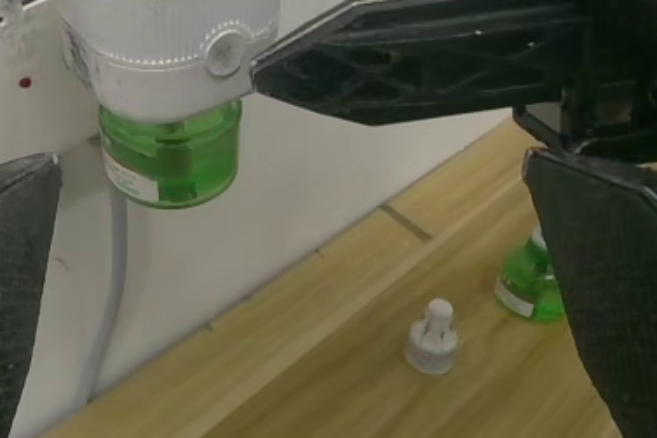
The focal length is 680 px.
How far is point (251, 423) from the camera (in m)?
0.339
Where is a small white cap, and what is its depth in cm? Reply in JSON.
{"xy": [433, 341], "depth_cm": 35.7}
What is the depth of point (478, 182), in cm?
50.5
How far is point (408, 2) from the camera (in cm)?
15.0
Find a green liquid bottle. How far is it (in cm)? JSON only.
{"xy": [176, 164], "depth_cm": 18.8}
